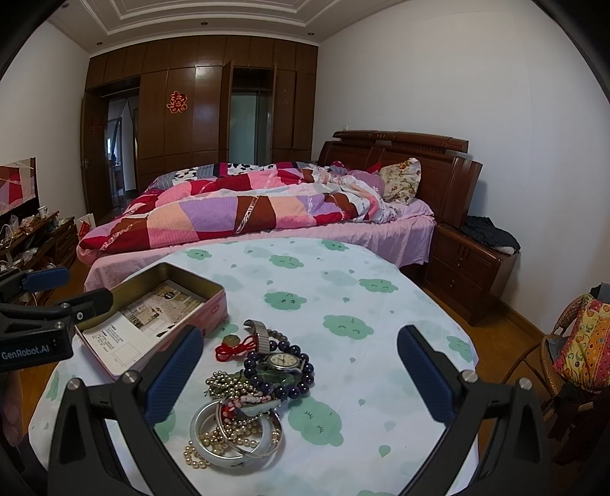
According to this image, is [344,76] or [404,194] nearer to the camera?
[404,194]

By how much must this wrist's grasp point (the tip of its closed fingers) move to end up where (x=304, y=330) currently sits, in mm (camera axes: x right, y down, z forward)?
(8, 59, 179)

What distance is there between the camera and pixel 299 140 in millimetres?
3290

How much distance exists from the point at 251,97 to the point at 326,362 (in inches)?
170.46

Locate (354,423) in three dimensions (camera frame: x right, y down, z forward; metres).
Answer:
(0.056, 0.160, 0.185)

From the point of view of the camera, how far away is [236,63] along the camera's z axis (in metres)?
2.302

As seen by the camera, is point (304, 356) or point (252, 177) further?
point (252, 177)

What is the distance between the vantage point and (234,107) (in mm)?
3278

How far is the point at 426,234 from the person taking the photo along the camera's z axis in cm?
130.7

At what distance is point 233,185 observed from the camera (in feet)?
3.901

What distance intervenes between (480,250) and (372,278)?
42.25 inches

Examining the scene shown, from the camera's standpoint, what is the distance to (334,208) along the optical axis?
1.202 meters

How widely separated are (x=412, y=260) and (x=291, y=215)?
81.8 centimetres

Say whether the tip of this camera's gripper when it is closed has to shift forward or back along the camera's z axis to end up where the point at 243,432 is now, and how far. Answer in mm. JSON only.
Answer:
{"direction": "forward", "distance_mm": 39}

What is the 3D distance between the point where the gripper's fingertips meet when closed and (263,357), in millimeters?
140

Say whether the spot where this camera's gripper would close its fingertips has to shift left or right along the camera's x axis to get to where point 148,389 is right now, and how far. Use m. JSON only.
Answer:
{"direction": "left", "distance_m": 0.051}

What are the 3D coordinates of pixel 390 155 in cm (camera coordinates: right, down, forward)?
(80.3, -89.9, 175.4)

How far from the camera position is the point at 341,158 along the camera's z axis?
239.2 centimetres

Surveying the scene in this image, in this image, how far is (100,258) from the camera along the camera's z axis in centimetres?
71.7

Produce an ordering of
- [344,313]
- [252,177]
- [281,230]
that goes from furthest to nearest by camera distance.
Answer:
[252,177] > [281,230] > [344,313]

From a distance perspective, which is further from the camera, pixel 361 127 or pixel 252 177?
pixel 361 127

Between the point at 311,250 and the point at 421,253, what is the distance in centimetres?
113.0

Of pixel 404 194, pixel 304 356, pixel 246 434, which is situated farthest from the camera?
pixel 404 194

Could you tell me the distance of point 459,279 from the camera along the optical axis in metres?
1.180

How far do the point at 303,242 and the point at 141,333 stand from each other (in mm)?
394

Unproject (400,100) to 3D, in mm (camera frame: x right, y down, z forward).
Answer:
(983, -1521, 1680)

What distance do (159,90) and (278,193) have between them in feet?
9.191
